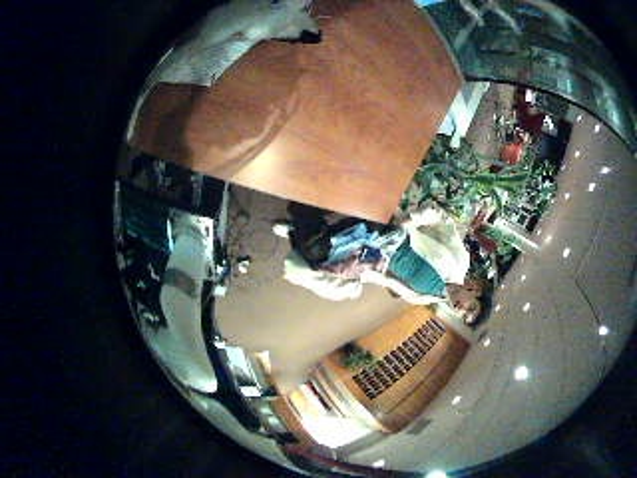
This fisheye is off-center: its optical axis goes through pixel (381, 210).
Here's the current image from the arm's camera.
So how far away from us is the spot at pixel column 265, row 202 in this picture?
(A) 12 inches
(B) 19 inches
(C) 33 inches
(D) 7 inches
C
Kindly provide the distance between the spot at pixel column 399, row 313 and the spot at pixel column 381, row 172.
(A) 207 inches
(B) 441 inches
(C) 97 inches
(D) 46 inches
A
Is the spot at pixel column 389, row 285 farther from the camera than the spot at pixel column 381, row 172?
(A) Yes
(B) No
A
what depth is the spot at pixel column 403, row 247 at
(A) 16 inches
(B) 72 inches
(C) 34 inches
C
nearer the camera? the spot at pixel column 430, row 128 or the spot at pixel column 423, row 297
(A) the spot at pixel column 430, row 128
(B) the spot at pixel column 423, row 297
A
